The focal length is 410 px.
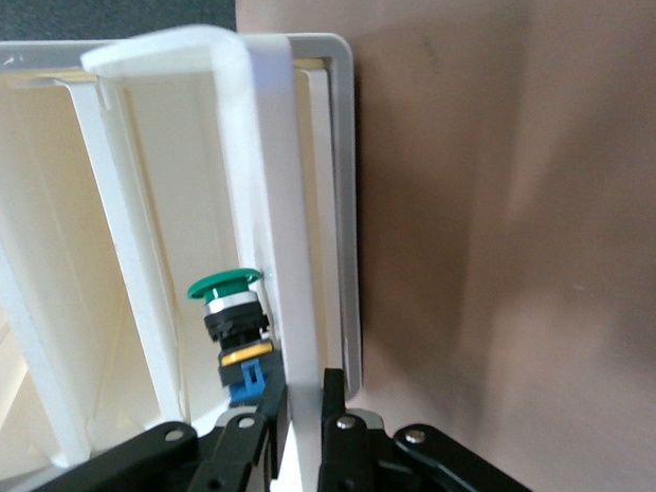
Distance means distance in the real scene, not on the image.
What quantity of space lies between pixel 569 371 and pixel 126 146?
263 mm

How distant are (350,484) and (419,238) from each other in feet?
0.512

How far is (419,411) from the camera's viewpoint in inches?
10.10

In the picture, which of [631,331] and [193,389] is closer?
[631,331]

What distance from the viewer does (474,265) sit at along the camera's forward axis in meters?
0.184

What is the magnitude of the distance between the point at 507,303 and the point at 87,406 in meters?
0.293

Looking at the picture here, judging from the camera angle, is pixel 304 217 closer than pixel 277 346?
Yes

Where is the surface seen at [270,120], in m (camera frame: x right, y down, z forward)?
(-0.016, -0.036, 0.116)

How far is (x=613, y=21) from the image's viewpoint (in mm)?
113

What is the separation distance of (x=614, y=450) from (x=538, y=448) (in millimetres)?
36

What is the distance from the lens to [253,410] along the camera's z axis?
0.449ft

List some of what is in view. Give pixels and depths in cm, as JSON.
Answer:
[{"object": "button", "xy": [234, 322], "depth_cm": 19.1}]

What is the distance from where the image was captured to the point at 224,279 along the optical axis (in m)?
0.198

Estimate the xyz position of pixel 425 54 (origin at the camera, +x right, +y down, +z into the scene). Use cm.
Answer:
(4.6, -9.0, 19.3)

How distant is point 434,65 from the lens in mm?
188

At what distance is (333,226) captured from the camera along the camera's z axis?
29.6 centimetres

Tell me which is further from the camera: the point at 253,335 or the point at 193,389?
the point at 193,389

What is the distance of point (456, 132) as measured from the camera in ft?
0.597
